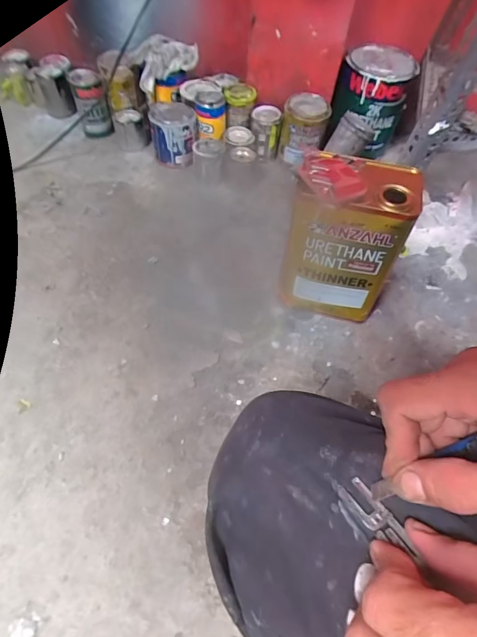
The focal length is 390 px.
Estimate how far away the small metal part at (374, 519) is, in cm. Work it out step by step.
Opposite edges: (352, 484), (419, 557)
Actual span ≈ 5.5 cm
Apparent span = √((419 − 352)² + (557 − 484)²) = 99 px
Distance from the camera = focal length × actual span / apparent span = 390 × 5.5 / 99 = 21.7 cm
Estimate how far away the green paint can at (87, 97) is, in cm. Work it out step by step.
Opposite edges: (79, 67), (101, 137)
Actual span ≈ 18.8 cm
Apparent span = √((101 − 79)² + (137 − 67)²) = 73 px
Distance from the camera = focal length × actual span / apparent span = 390 × 18.8 / 73 = 100.4 cm
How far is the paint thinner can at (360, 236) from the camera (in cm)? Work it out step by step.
Opposite edges: (366, 159), (335, 318)
Actual span ≈ 26.2 cm
Apparent span = √((366 − 335)² + (318 − 159)²) = 162 px
Distance from the camera = focal length × actual span / apparent span = 390 × 26.2 / 162 = 63.1 cm
